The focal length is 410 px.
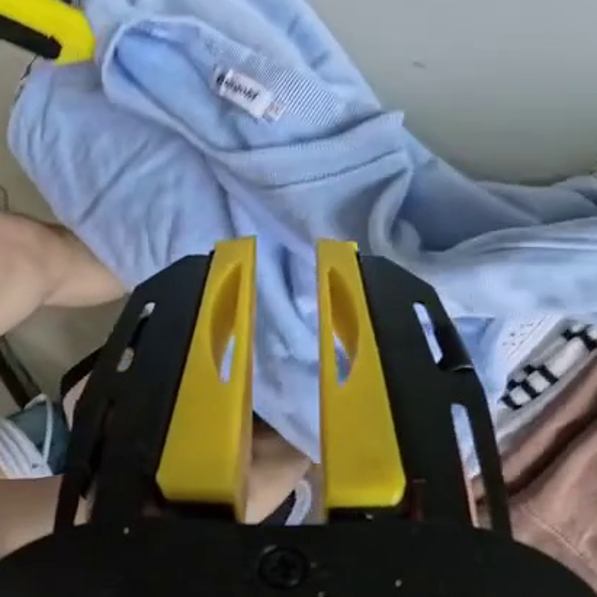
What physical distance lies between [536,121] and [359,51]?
144 millimetres

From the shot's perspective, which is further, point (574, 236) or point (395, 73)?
point (395, 73)

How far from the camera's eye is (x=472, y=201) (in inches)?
9.94

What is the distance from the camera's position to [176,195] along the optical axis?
345 mm

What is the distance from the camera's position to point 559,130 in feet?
0.79

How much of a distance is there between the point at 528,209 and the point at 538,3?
0.513ft

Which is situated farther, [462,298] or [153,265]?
[153,265]

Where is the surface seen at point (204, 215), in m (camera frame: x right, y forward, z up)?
(-0.080, 0.337, 0.069)

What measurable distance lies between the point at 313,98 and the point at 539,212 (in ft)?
0.57

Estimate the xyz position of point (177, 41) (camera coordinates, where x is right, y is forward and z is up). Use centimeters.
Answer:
(-9.9, 28.6, 20.9)

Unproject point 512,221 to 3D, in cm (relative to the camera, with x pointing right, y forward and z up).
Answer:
(13.7, 24.0, 4.7)

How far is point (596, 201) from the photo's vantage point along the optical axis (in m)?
0.23

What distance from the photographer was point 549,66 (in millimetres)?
230

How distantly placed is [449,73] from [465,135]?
0.05 m

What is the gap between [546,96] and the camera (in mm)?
237

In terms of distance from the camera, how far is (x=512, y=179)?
0.862 feet

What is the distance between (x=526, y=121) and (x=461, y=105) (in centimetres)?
4.9

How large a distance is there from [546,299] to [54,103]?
496 mm

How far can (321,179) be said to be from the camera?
0.901ft

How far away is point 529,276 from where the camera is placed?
8.59 inches

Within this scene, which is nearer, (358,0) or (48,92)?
(358,0)
